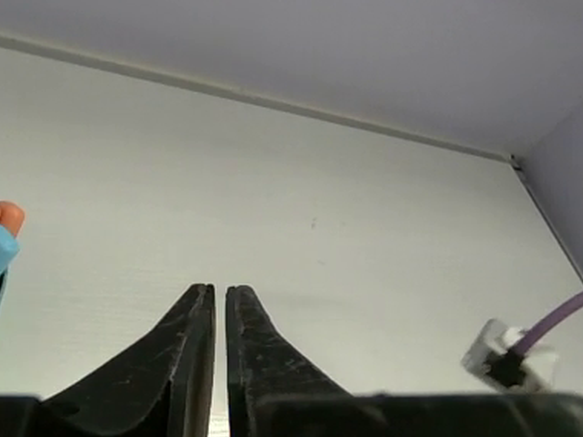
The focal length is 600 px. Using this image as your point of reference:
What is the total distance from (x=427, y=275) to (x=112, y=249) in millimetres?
376

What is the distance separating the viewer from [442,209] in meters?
0.829

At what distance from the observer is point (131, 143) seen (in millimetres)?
616

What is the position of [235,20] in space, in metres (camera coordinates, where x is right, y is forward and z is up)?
(-0.068, 0.717, 0.236)

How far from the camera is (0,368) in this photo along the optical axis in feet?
1.338

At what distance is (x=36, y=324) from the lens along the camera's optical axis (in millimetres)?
441

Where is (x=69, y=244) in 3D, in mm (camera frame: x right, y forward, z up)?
(-190, 501, -22)

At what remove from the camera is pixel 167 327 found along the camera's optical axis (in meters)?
0.109

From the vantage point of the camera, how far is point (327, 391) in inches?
3.23

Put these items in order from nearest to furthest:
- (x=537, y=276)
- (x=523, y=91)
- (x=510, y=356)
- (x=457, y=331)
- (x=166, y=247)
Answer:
(x=510, y=356) < (x=166, y=247) < (x=457, y=331) < (x=537, y=276) < (x=523, y=91)

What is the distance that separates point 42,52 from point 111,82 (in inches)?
3.22

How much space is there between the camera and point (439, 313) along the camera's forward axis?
26.96 inches

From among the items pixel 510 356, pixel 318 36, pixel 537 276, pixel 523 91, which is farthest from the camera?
pixel 523 91

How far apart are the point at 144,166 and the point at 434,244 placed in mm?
376

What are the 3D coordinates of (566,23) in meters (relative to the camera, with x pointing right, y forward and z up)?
(0.375, 0.854, 0.266)

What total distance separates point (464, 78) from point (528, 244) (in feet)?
0.836

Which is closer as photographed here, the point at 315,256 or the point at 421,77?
the point at 315,256

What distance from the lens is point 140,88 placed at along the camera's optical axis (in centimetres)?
68.2

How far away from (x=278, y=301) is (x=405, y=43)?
1.382 feet

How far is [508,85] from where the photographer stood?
0.925 meters

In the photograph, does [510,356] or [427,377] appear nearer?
[510,356]

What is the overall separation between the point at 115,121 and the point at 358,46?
34.4 cm

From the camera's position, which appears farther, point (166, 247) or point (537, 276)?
point (537, 276)
